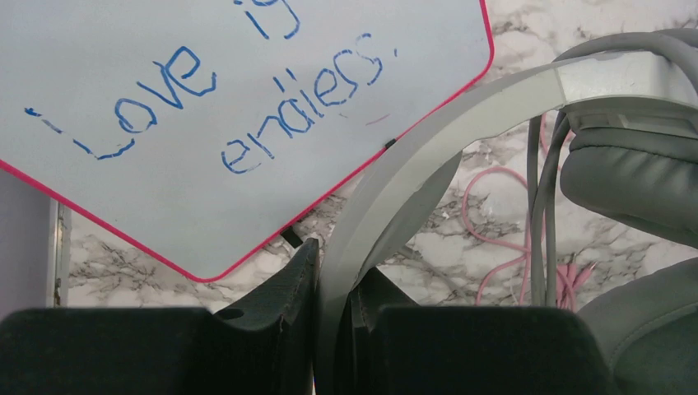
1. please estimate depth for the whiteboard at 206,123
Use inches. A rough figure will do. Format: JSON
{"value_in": 12}
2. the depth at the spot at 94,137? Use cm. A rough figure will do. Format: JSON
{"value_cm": 28}
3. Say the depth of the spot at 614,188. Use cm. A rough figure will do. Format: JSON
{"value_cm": 11}
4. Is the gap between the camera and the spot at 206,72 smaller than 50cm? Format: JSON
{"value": true}
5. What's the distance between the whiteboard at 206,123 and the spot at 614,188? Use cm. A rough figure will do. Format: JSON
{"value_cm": 29}
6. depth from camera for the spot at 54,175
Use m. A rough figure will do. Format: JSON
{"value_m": 0.28}
